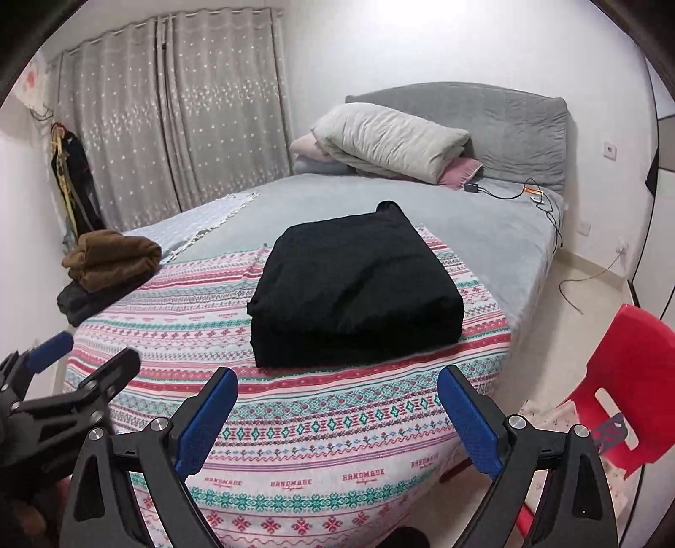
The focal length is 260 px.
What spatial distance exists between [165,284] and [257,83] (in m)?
2.617

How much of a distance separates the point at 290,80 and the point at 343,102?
2.882ft

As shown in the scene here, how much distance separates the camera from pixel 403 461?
0.661 ft

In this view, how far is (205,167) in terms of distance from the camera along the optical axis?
204.3 centimetres

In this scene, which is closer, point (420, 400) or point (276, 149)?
point (420, 400)

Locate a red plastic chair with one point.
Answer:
(624, 379)

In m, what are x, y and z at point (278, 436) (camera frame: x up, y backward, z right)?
(-0.142, -0.230, -0.061)

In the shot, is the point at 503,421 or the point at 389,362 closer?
the point at 503,421

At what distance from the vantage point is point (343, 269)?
1.153ft

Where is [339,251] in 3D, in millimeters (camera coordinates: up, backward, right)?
(66, -394, 1)

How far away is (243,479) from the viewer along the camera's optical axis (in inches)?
7.36

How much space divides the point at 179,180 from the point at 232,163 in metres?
0.589

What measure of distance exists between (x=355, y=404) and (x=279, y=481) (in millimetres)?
114

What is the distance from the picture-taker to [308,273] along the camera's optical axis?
35.1 centimetres

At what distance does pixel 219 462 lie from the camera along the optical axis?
7.87 inches

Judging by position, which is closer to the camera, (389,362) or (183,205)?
(389,362)

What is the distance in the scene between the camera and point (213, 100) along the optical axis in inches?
68.75
